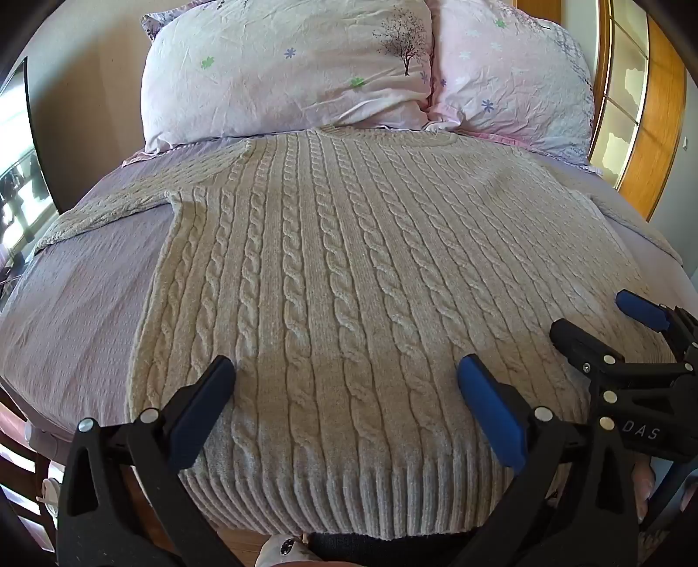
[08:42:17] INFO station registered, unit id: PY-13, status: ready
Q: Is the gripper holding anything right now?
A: No, nothing between its jaws
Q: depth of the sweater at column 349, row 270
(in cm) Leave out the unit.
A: 15.0
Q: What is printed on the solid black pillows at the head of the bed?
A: They're not black; they're pale with small printed designs
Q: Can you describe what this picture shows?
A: A beige cable-knit sweater is spread out on a bed with patterned pillows behind it, and black gripper arms with blue pads are in the foreground.
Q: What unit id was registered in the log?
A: The registered unit id was PY-13.
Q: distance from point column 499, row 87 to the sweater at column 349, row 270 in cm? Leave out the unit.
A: 46.2
